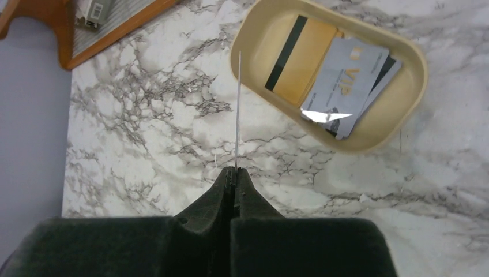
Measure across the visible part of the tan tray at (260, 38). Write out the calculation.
Physical size ≈ 18.9 cm
Edges: (236, 35), (411, 111)
Apparent size = √((411 − 236)² + (111 − 35)²) = 191 px
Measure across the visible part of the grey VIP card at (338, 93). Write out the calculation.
Physical size ≈ 8.7 cm
Edges: (323, 127), (363, 42)
Apparent size = √((363 − 323)² + (127 − 42)²) = 94 px
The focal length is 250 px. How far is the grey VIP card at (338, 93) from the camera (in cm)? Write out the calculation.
Depth = focal length × physical size ÷ apparent size = 250 × 8.7 ÷ 94 = 23.1 cm
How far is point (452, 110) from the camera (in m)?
0.202
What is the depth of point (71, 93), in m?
0.650
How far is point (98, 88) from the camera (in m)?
0.558
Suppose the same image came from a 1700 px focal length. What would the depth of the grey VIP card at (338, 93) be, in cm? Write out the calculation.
Depth = focal length × physical size ÷ apparent size = 1700 × 8.7 ÷ 94 = 157.3 cm
